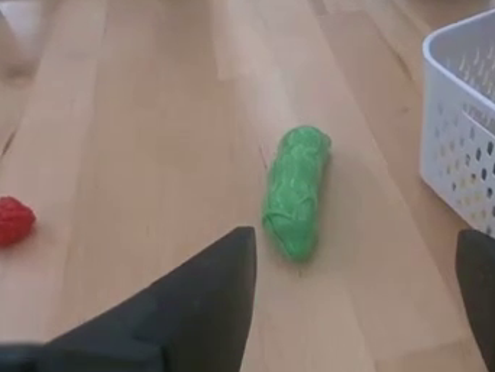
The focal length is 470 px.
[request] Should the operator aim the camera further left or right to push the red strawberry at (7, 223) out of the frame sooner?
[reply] Right
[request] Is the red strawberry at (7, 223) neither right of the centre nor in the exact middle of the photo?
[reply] Yes
